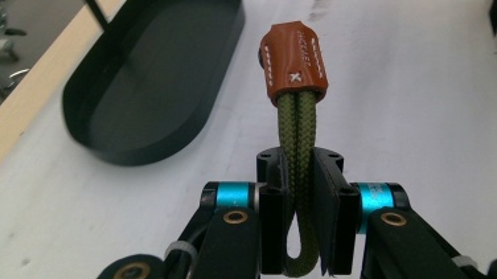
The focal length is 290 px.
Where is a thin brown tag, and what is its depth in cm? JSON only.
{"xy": [290, 49], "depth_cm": 10.0}
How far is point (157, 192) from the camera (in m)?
0.270
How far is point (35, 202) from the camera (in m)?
0.274
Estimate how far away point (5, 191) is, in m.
0.282
